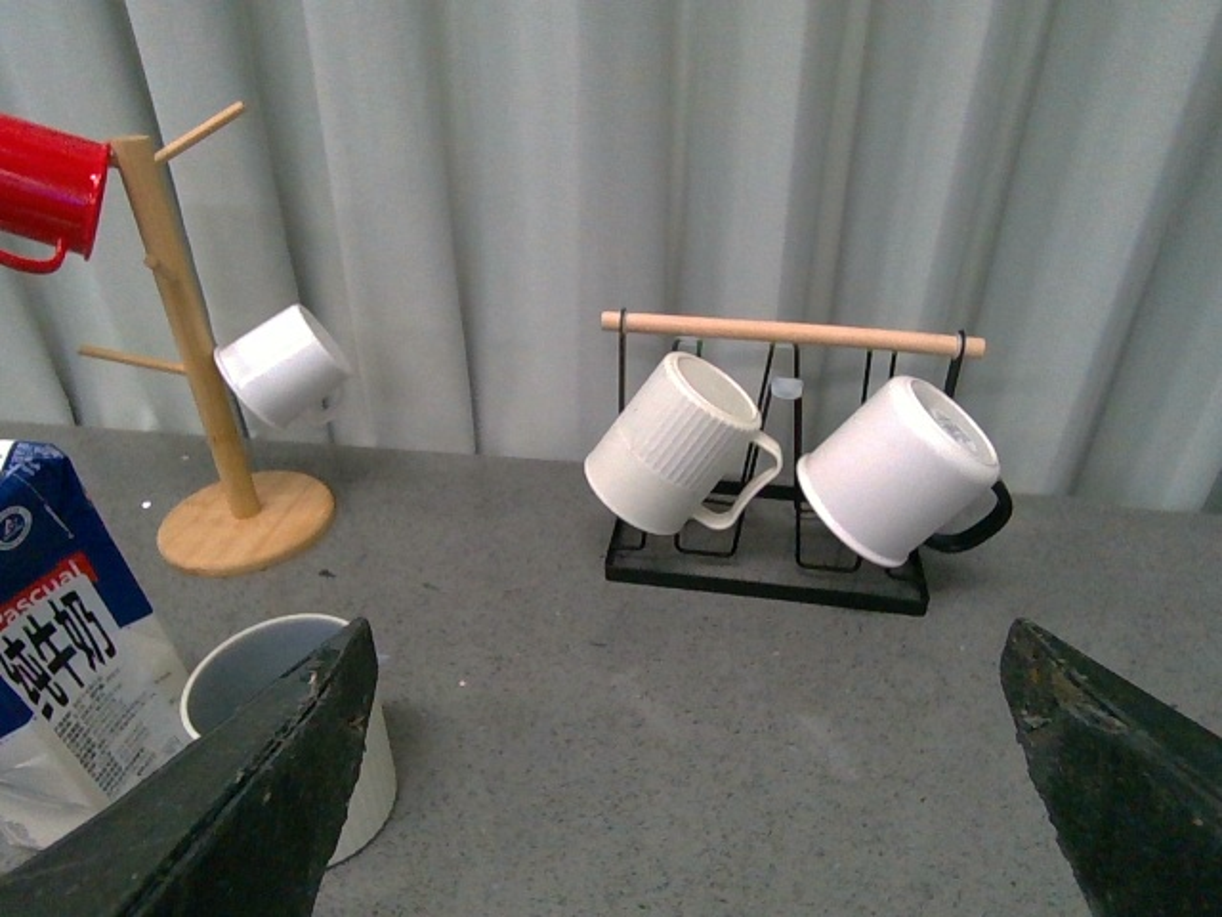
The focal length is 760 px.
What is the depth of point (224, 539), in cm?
57.5
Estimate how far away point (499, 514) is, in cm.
62.1
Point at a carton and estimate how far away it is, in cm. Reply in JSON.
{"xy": [90, 667], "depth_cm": 30.8}
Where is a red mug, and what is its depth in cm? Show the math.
Pixel: (52, 170)
Edge pixels: (55, 130), (55, 270)
Size in the image = 270 - 130 = 140 px
Physical size ≈ 7.8 cm
Distance = focal length * physical size / size in the image = 760 * 7.8 / 140 = 42.3 cm
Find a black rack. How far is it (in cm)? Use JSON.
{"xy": [778, 553], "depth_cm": 57.1}
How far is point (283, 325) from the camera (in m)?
0.530
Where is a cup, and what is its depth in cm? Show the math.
Pixel: (684, 428)
Edge pixels: (634, 526), (742, 387)
Size in the image = sqrt((742 - 634)^2 + (526 - 387)^2) = 176 px
Physical size ≈ 11.5 cm
Distance = focal length * physical size / size in the image = 760 * 11.5 / 176 = 49.7 cm
